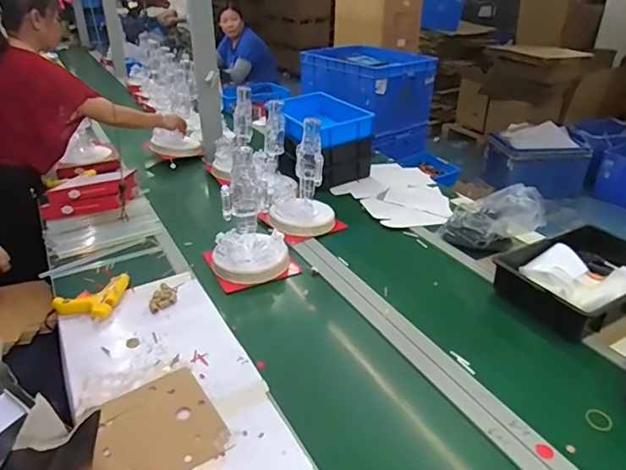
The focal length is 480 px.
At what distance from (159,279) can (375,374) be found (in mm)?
635

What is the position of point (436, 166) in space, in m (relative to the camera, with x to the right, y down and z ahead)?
(0.665, -0.368, 2.602)

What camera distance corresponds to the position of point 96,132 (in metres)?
2.21

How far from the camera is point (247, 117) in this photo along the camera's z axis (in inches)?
73.79

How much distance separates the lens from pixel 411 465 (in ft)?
3.87

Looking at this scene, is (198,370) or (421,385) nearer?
(198,370)

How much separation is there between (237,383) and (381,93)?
1.85 metres

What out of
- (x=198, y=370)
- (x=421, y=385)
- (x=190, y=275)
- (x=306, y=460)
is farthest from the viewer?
(x=190, y=275)

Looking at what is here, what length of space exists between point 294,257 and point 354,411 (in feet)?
1.46

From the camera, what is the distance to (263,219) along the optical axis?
1.65 metres

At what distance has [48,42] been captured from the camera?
6.175 ft

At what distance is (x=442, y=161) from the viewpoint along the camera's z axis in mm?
2657

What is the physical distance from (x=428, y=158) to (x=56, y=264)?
6.378 feet

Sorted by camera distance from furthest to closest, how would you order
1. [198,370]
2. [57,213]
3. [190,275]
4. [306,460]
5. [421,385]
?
1. [57,213]
2. [190,275]
3. [421,385]
4. [198,370]
5. [306,460]

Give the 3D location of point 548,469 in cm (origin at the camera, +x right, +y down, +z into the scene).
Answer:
(40.2, 40.1, 82.1)

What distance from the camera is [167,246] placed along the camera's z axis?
1.48 metres

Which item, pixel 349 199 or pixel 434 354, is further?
pixel 349 199

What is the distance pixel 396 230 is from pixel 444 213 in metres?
0.21

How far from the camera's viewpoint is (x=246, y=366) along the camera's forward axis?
1.02 metres

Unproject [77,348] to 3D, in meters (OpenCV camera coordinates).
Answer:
(-0.536, 0.259, 1.095)

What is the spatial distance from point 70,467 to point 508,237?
1194 millimetres

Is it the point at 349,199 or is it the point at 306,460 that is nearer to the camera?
the point at 306,460

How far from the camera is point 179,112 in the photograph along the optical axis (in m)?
2.17
